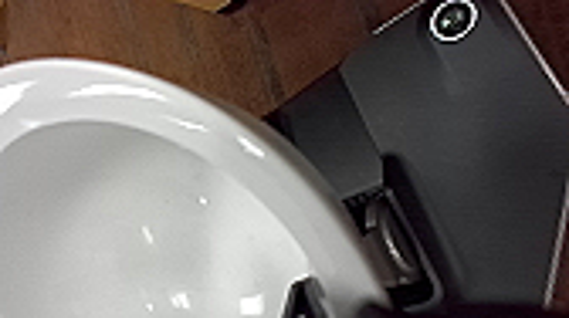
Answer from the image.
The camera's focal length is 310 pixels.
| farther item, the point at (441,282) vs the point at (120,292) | point at (441,282) |
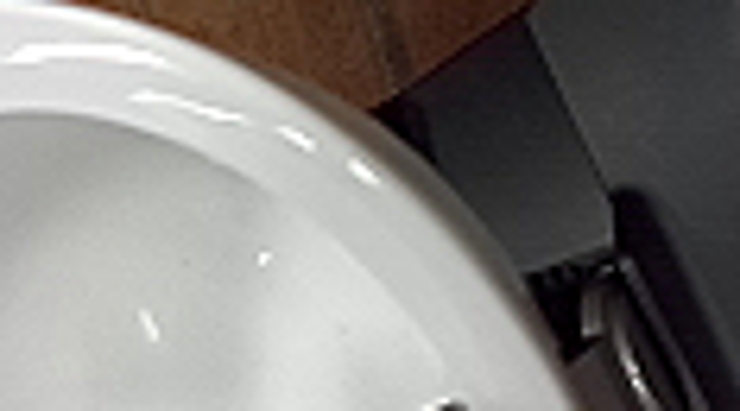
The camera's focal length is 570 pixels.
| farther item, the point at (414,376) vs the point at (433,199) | point at (414,376) |
